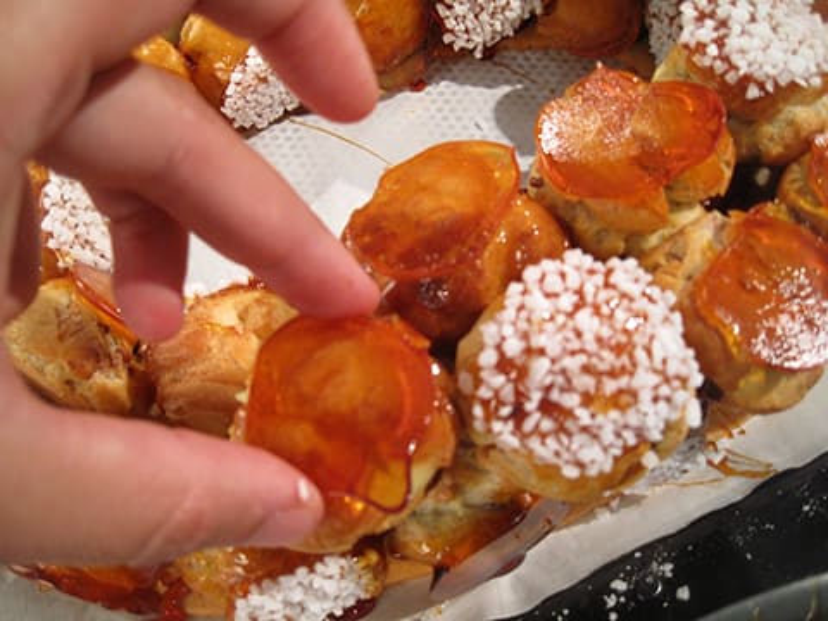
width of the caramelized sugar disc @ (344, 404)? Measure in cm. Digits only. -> 3.7
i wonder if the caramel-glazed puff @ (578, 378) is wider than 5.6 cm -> No
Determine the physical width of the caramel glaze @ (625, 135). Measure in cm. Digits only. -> 3.9
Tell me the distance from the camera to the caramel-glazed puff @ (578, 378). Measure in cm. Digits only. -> 29.8
